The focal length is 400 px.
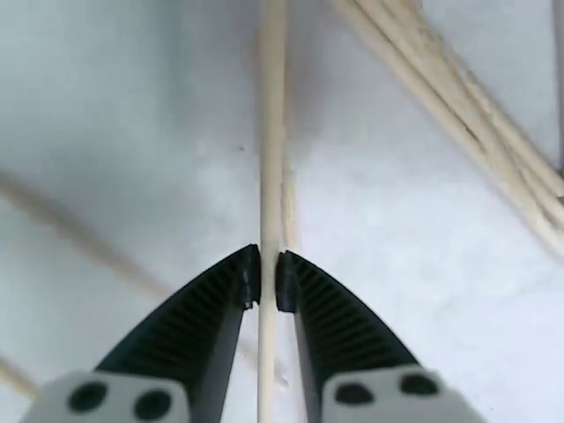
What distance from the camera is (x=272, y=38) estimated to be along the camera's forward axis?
0.13m

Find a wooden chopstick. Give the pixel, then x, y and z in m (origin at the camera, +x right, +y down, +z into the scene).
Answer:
(271, 132), at (-0.006, -0.028, 0.138)

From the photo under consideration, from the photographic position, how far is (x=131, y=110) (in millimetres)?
137

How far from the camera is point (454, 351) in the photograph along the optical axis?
17.5 cm

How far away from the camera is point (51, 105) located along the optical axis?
13.6 cm

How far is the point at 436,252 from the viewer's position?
157 mm

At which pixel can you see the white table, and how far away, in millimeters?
(115, 106), 136 millimeters

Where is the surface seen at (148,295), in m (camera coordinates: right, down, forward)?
(-0.058, 0.034, 0.163)

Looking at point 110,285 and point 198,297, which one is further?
point 110,285

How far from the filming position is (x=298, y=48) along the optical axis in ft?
0.42

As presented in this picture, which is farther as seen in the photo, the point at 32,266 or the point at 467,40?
the point at 32,266

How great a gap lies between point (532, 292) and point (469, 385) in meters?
0.05

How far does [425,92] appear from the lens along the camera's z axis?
0.437 feet

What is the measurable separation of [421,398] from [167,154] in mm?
111

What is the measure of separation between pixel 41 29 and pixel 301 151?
9.3cm

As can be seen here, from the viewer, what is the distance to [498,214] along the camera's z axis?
15.2 centimetres

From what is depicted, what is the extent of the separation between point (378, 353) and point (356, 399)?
0.02 meters

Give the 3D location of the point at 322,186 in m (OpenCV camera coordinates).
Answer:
(0.012, -0.009, 0.147)

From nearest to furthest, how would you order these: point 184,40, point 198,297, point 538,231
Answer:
point 198,297 < point 184,40 < point 538,231
